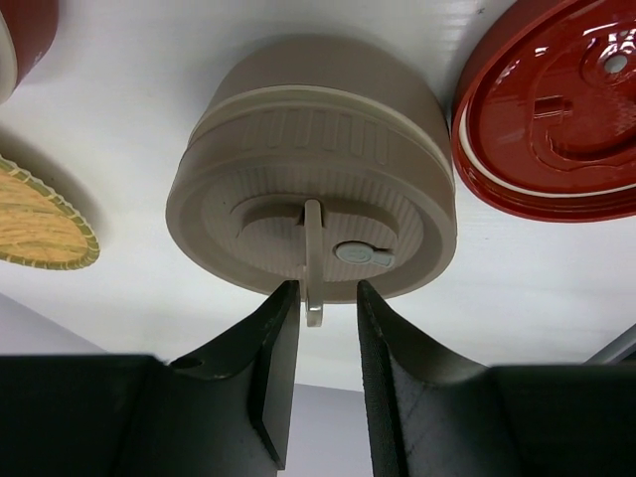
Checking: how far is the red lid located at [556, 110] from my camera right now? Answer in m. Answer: 0.153 metres
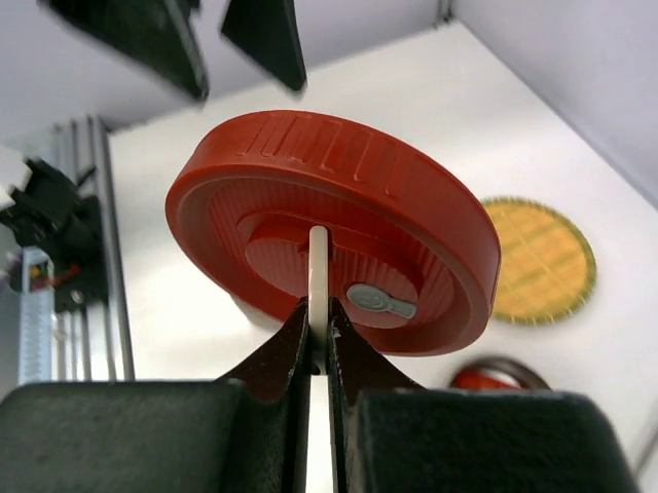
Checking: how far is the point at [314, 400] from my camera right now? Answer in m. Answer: 0.090 metres
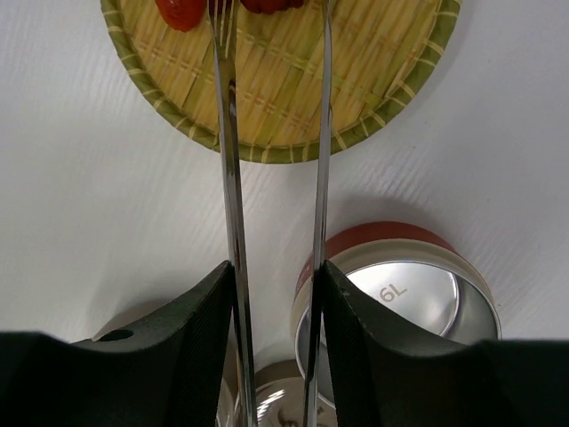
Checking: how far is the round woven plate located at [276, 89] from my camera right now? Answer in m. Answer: 0.190 metres
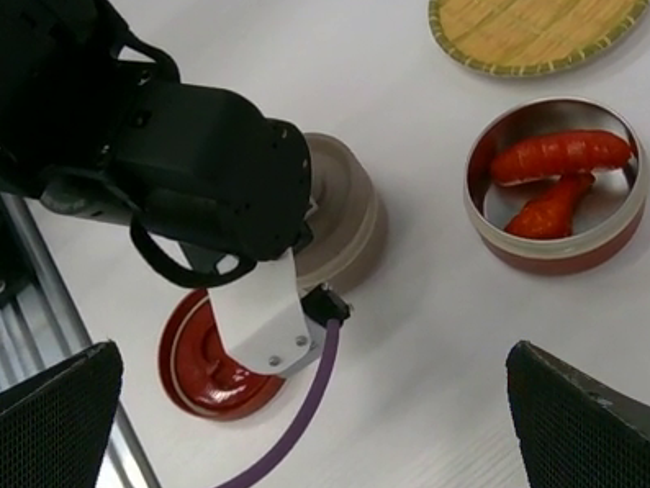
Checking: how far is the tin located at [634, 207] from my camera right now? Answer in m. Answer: 0.390 metres
